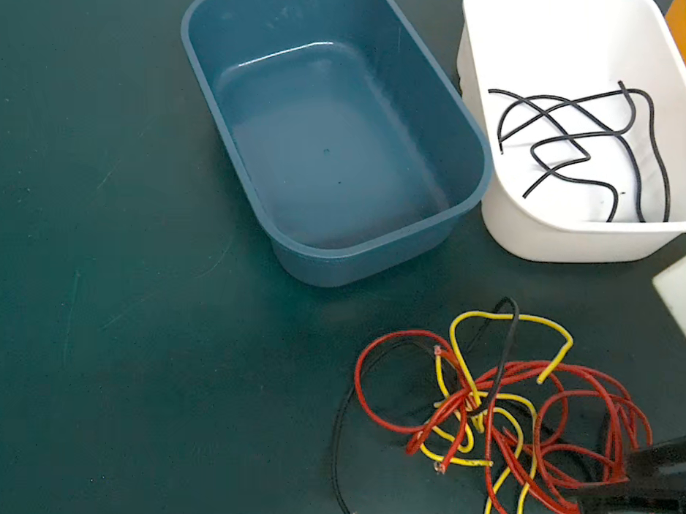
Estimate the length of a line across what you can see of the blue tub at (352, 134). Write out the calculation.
Real size ≈ 17.0 cm
Edge pixels: (232, 160), (436, 65)
Size in the image = sqrt((436 - 232)^2 + (160 - 65)^2) = 225 px
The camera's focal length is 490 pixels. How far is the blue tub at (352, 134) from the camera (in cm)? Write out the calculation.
Depth = focal length * real size / size in the image = 490 * 17.0 / 225 = 37.0 cm
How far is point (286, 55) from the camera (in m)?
0.438
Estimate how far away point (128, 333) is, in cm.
33.5
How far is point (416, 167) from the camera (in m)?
0.398
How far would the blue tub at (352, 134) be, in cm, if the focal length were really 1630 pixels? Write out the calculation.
Depth = focal length * real size / size in the image = 1630 * 17.0 / 225 = 123.2 cm
